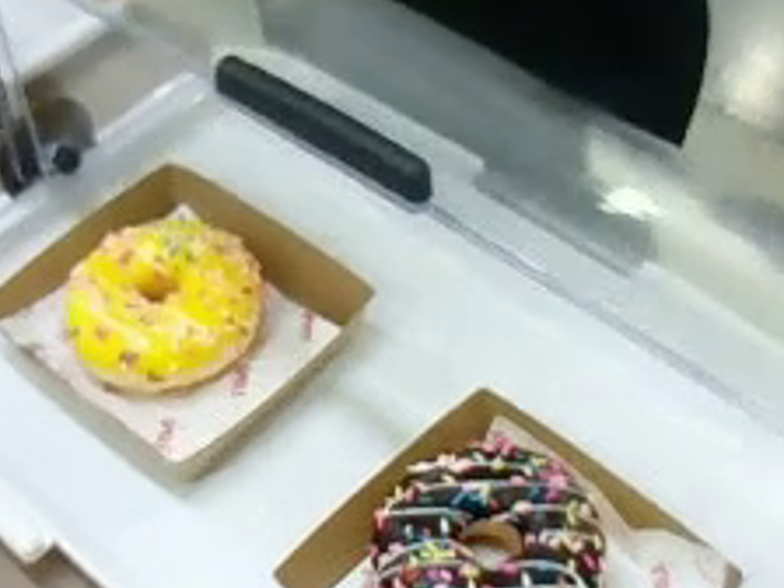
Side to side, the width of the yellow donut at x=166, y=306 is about nine centimetres.
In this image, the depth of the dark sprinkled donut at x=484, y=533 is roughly fifty-one centimetres.
